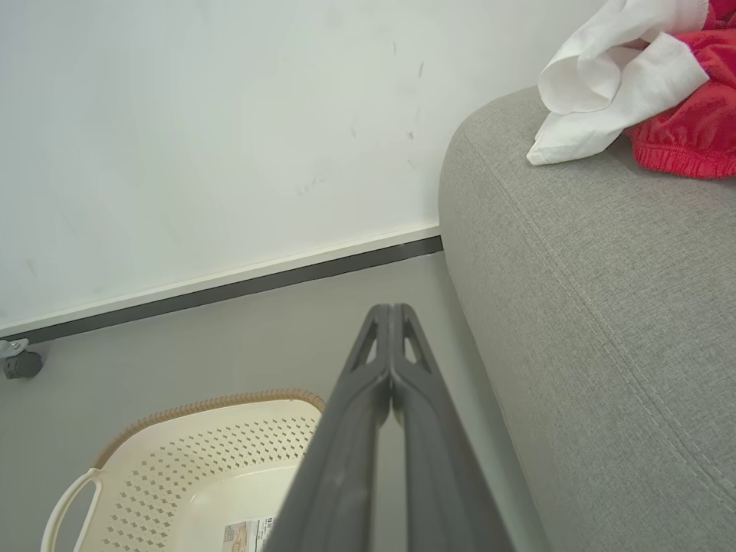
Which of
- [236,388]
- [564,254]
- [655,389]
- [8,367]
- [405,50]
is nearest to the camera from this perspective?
[655,389]

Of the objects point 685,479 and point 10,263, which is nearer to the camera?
point 685,479

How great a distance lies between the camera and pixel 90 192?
68.6cm

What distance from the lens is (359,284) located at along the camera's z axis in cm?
79.0

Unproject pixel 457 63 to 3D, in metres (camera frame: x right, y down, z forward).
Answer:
(0.133, -0.318, 0.566)

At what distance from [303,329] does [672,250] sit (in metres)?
0.627

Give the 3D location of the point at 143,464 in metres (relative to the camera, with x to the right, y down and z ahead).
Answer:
(-0.291, 0.244, 0.484)

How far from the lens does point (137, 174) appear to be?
0.668 metres

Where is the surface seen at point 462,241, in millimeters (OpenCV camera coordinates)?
(107, -39, 421)

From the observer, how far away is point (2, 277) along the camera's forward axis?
0.795 m

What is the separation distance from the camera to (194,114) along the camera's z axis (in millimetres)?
610

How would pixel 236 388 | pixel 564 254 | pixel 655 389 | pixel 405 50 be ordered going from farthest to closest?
pixel 236 388
pixel 405 50
pixel 564 254
pixel 655 389

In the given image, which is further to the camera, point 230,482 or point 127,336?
point 127,336

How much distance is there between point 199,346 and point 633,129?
785mm

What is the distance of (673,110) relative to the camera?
0.223m

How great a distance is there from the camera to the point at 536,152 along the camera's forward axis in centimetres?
31.4

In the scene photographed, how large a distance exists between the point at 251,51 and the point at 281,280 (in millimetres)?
420

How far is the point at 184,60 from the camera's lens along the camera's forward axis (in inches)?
22.14

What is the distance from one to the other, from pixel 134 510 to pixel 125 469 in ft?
0.180

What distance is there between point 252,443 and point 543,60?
70.3 cm

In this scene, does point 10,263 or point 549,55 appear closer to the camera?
point 549,55

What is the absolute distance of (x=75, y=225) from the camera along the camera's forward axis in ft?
2.380

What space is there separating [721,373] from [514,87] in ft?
1.820
